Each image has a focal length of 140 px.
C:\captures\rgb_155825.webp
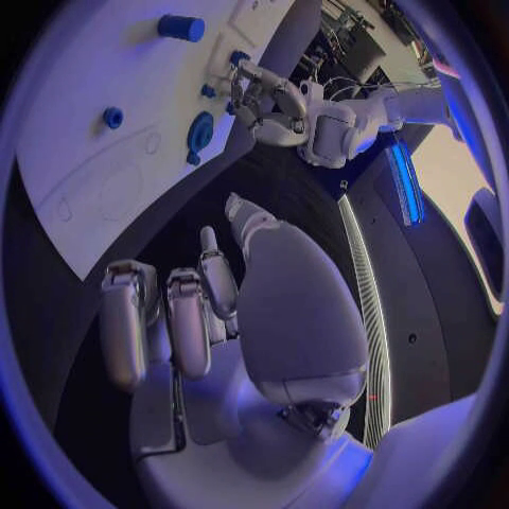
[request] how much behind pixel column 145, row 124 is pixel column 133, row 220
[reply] by 7.4 cm
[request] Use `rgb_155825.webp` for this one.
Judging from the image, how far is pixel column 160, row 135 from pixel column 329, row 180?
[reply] Somewhere around 283.9 cm.
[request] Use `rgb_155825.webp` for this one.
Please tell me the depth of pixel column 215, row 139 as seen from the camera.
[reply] Approximately 28.4 cm.
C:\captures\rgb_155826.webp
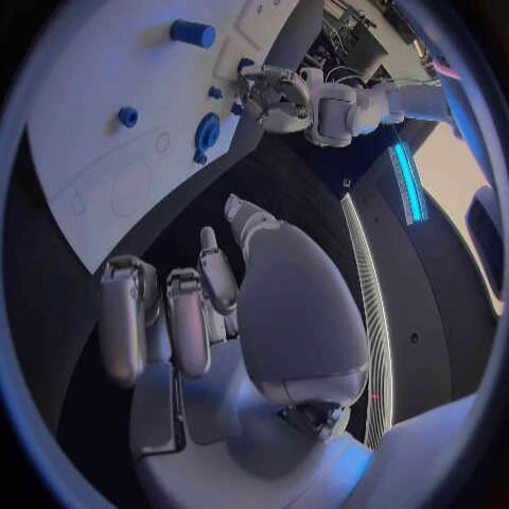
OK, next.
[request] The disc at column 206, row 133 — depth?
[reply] It's about 20.4 cm away.
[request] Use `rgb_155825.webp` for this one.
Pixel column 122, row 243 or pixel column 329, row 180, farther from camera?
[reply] It would be pixel column 329, row 180.
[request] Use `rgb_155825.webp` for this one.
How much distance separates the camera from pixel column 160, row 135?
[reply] I'd estimate 13.5 cm.
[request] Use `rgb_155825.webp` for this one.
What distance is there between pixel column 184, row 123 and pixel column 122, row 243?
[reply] approx 17.5 cm
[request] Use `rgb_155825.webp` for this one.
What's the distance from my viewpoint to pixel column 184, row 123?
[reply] Roughly 16.4 cm.
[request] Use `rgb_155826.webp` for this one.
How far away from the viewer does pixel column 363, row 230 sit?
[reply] Its depth is about 167.2 cm.
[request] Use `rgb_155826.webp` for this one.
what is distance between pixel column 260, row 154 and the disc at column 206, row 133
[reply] Looks like 163.9 cm.
